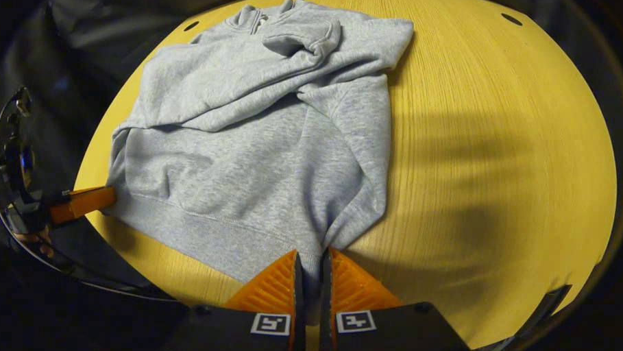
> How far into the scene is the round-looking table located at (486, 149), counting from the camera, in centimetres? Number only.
15.6
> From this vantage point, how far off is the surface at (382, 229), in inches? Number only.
6.3
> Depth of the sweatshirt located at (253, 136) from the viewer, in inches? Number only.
7.7
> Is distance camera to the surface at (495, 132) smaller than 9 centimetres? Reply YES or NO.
NO
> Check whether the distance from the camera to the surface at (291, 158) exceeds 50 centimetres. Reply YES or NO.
NO
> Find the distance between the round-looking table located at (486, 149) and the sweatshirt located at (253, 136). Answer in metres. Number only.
0.222
